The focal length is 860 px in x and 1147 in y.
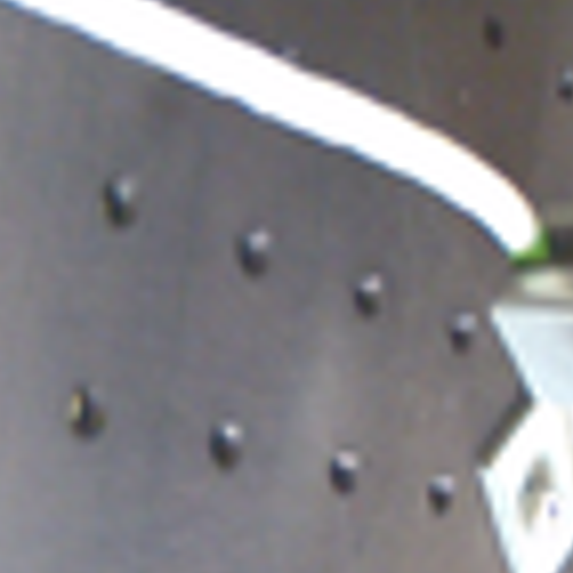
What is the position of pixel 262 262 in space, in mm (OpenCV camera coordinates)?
(-4, -3, 147)

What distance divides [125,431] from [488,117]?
0.092 m

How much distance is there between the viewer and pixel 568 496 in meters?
0.185

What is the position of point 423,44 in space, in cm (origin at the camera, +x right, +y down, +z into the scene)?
(2.7, -3.6, 16.6)

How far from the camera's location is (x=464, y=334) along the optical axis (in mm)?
173

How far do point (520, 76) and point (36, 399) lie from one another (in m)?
0.115

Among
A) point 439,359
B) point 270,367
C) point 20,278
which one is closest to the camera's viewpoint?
point 20,278

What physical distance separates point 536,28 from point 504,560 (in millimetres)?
89

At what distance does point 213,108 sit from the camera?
0.141 meters

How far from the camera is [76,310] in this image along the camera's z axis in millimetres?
128

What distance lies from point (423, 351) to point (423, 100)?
3.7 centimetres

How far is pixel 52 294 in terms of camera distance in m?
0.126

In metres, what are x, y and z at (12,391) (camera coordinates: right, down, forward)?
(-0.040, 0.011, 0.122)

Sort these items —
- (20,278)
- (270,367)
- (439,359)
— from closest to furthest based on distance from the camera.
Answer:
(20,278) < (270,367) < (439,359)

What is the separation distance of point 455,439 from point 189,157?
71 millimetres

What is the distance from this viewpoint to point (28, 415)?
4.85 inches

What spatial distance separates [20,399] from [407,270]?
76 mm

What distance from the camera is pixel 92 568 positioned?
0.421ft

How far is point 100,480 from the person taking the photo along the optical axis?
12.9 centimetres

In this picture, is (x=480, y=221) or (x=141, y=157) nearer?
(x=141, y=157)

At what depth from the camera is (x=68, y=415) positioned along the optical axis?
127 mm

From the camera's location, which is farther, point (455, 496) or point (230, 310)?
point (455, 496)
